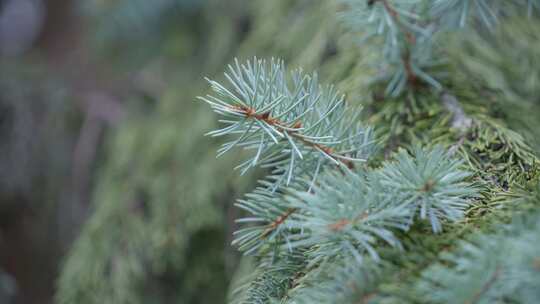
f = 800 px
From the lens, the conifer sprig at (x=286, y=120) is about 38.8 centimetres away.
